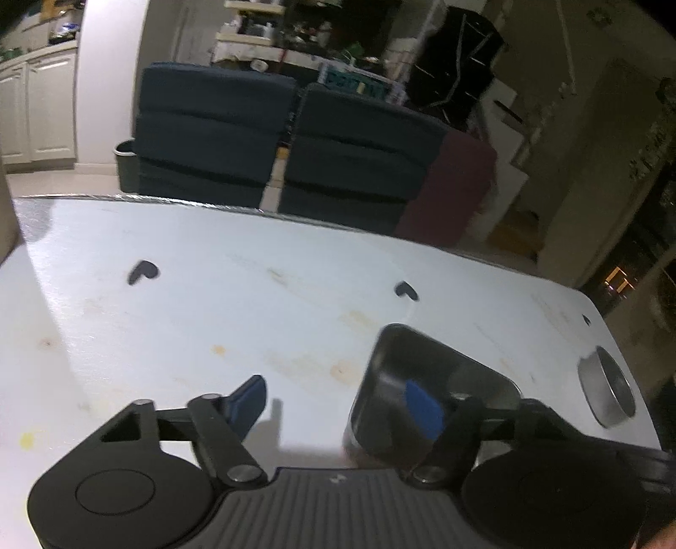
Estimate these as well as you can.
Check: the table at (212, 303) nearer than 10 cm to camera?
No.
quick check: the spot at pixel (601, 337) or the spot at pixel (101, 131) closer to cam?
The spot at pixel (601, 337) is nearer.
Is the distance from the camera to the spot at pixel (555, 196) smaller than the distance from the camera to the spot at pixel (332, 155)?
No.
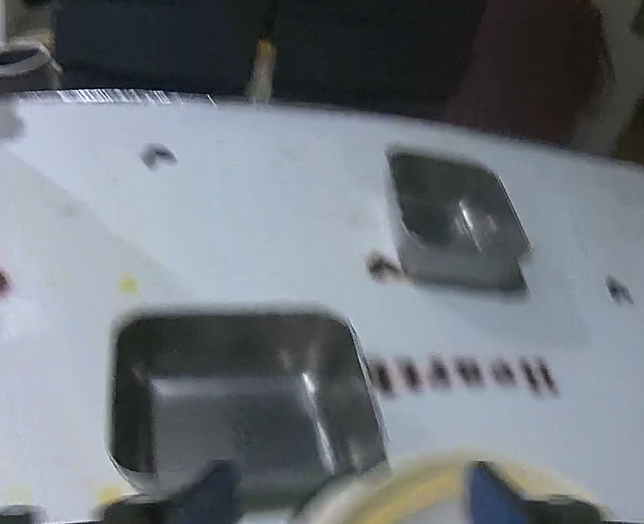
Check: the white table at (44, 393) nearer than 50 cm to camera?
Yes.
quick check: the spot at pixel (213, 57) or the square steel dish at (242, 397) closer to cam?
The square steel dish at (242, 397) is nearer.
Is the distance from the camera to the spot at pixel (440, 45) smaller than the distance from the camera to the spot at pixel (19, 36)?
Yes.
